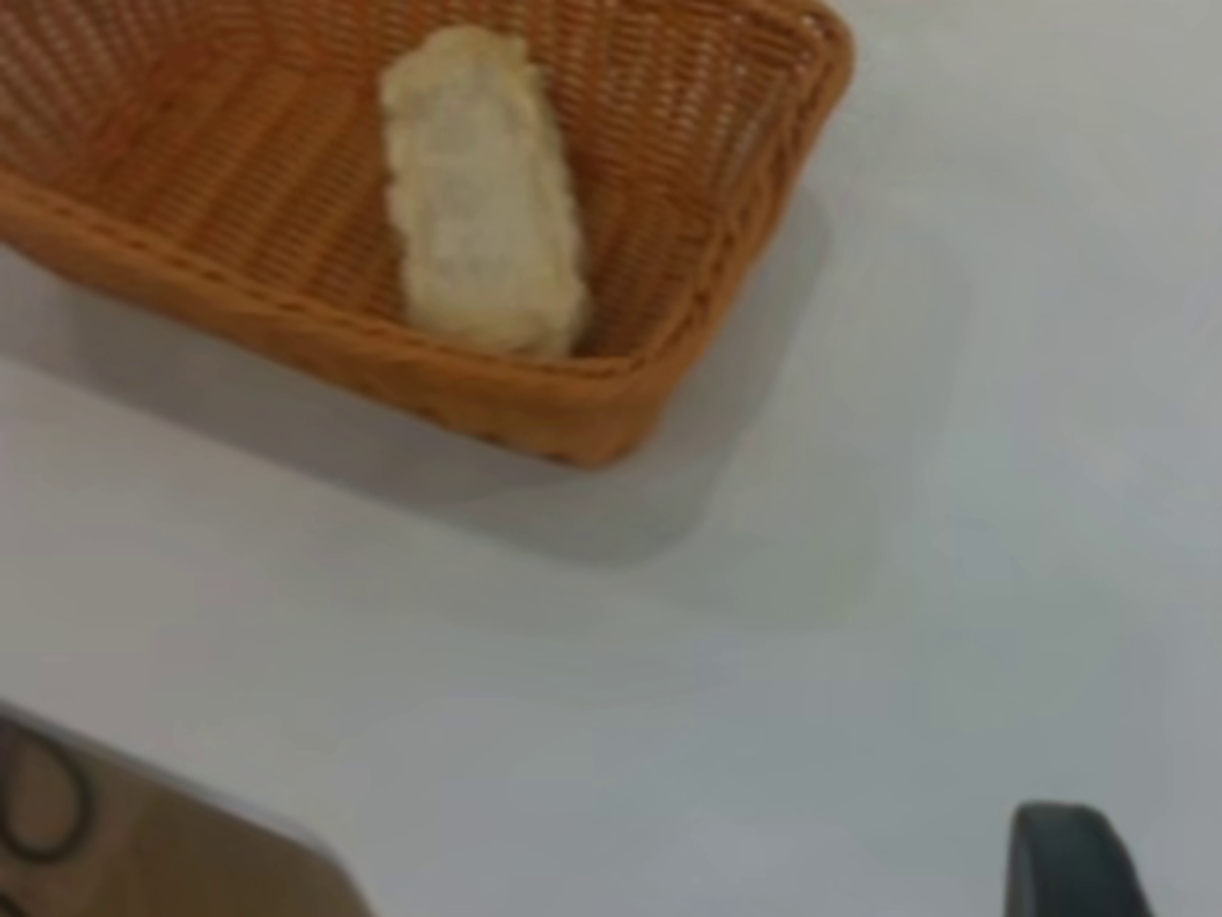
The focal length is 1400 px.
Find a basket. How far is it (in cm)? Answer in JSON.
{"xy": [695, 288], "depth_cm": 41.6}
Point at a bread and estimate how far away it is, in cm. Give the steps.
Position in the image: (482, 191)
Endpoints: (387, 213), (569, 180)
Size in pixels = √((569 - 387)² + (213 - 180)²) = 185 px
True size ≈ 6.3 cm
Distance = focal length × true size / size in pixels = 1400 × 6.3 / 185 = 47.7 cm
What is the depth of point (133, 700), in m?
0.435
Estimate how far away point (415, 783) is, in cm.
42.8
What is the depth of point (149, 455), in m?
0.479
